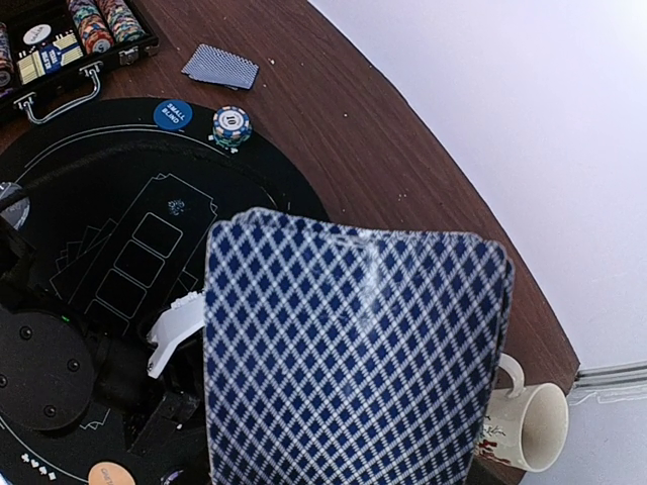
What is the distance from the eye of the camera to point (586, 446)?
38.4cm

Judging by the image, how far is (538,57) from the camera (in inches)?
14.00

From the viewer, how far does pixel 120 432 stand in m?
0.244

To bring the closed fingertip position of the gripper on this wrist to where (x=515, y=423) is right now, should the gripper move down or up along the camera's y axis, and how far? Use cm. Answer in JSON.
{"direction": "down", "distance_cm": 11.6}

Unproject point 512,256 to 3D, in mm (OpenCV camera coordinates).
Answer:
(306, 27, 514)

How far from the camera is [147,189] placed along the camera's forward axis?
332 millimetres

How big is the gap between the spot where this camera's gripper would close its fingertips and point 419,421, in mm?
44

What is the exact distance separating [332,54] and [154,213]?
1.270 ft

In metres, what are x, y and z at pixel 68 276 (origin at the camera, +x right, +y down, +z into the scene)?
(-0.257, 0.036, 0.271)

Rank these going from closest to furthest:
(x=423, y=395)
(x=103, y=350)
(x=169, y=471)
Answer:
(x=423, y=395) < (x=103, y=350) < (x=169, y=471)

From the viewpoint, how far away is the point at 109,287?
286mm

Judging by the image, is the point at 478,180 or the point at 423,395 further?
the point at 478,180

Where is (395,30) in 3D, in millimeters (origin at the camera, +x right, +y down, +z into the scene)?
(112, -344, 487)

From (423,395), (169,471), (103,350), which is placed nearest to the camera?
(423,395)

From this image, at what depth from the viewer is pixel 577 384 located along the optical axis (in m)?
0.499

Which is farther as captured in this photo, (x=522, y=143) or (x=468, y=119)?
(x=468, y=119)

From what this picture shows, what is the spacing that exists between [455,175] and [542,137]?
15.5cm

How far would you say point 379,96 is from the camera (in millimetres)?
516

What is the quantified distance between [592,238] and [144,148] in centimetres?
62.4

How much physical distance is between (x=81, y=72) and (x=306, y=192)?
0.334 meters

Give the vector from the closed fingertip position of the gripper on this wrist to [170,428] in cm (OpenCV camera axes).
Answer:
(-11.3, 7.9, 10.8)

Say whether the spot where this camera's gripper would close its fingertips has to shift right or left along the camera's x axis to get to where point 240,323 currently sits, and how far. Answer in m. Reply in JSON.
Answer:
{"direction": "left", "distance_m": 0.017}

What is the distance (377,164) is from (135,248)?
323mm

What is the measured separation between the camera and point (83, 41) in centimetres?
32.3

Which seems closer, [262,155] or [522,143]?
[262,155]

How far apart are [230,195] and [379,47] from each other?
37.9 centimetres

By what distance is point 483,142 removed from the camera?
19.11 inches
